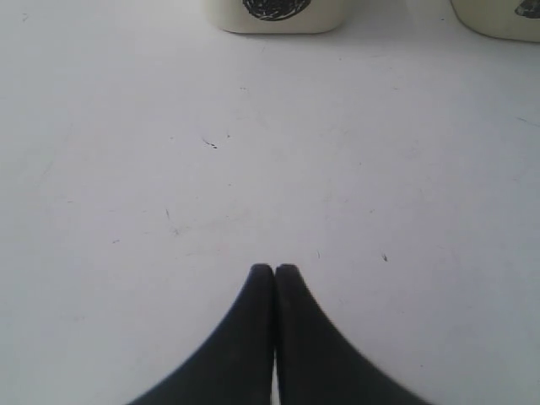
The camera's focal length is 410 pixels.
**Question:** Report the depth value at pixel (411, 40).
**Answer:** 44.6 centimetres

**Question:** Give the depth of pixel (529, 49) relative to the camera.
**Answer:** 44.9 centimetres

**Question:** Say which is more distant from the camera: pixel (18, 344) or pixel (401, 159).
**Answer:** pixel (401, 159)

